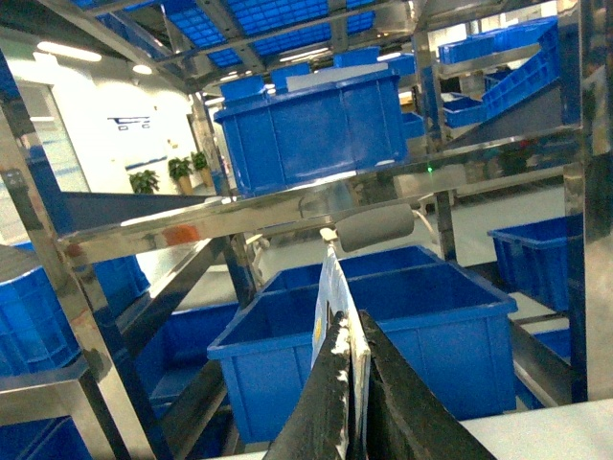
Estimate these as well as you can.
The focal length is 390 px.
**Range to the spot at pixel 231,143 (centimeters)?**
74.1 centimeters.

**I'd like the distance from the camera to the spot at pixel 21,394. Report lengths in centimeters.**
55.1 centimeters.

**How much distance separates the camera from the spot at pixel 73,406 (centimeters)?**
55.1 centimeters.

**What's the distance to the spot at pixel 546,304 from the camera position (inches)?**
37.8 inches.

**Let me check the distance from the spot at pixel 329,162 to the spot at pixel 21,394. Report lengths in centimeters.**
60.9 centimeters.

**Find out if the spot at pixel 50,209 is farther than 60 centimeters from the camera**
No.

